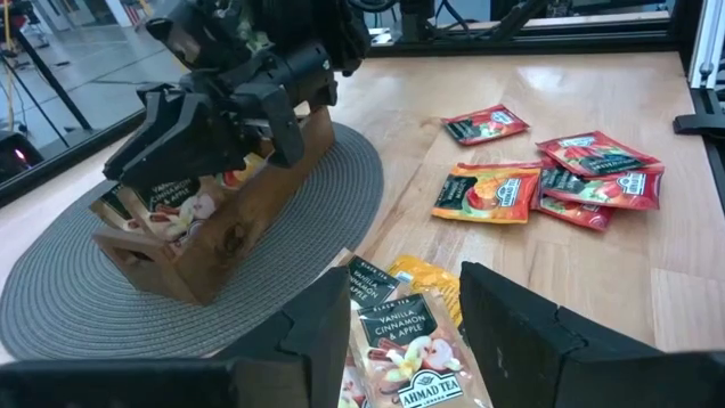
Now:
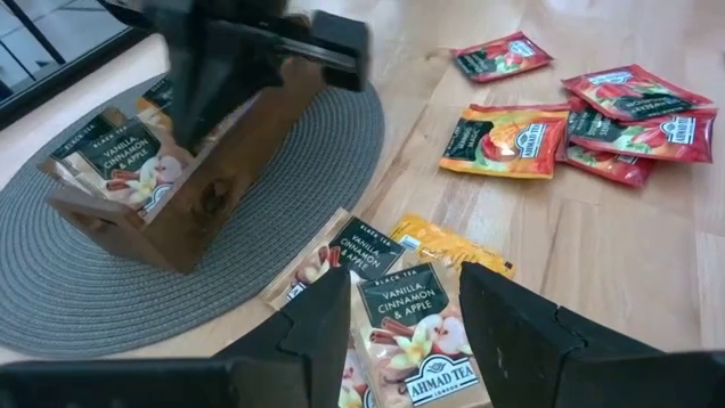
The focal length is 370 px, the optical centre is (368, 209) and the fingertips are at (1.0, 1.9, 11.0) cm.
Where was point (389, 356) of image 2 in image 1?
[384, 370]
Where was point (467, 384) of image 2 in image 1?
[453, 395]
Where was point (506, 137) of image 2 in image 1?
[488, 189]
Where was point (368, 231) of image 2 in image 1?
[368, 268]
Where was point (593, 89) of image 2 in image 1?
[562, 151]
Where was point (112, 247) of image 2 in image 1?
[141, 281]
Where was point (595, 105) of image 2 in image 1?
[564, 163]
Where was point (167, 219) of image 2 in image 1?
[195, 253]
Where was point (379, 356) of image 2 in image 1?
[375, 370]
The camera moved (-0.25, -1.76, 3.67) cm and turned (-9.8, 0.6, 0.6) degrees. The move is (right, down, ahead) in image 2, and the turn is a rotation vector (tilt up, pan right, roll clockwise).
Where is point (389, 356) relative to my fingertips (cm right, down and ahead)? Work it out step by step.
In image 1: (384, 370)
Lens distortion: small
Without the rotation = (384, 370) rotated by (9.8, -0.6, -0.6) degrees = (381, 299)
Disparity in y = 299 − 356 = -57 px
Pixels from centre = 299 − 209 = 90 px
Depth = (focal length × move down − pixels from centre × move ahead) / disparity = (370 × (-1.76) − 90 × 3.67) / (-57) = (-651.2 − 330.3) / (-57) = -981.5 / (-57) = 17.2 cm
Right of the camera = (x − centre x) × depth / focal length = (389 − 368) × 17.2 / 370 = 1.0 cm
Down from the camera = (y − centre y) × depth / focal length = (356 − 209) × 17.2 / 370 = 6.8 cm
Offset = (right, down, depth) − fingertips = (1.0, 6.8, 17.2) − (1.0, 1.9, 11.0) = (0.0, 4.9, 6.2) cm
Between the fingers? no
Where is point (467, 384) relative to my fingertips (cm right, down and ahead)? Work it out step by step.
In image 1: (453, 395)
Lens distortion: small
Without the rotation = (453, 395) rotated by (9.8, -0.6, -0.6) degrees = (445, 320)
Disparity in y = 320 − 384 = -64 px
Pixels from centre = 320 − 209 = 111 px
Depth = (focal length × move down − pixels from centre × move ahead) / disparity = (370 × (-1.76) − 111 × 3.67) / (-64) = (-651.2 − 407.37) / (-64) = -1058.57 / (-64) = 16.5 cm
Right of the camera = (x − centre x) × depth / focal length = (467 − 368) × 16.5 / 370 = 4.4 cm
Down from the camera = (y − centre y) × depth / focal length = (384 − 209) × 16.5 / 370 = 7.8 cm
Offset = (right, down, depth) − fingertips = (4.4, 7.8, 16.5) − (1.0, 1.9, 11.0) = (3.4, 5.9, 5.5) cm
Between the fingers? no
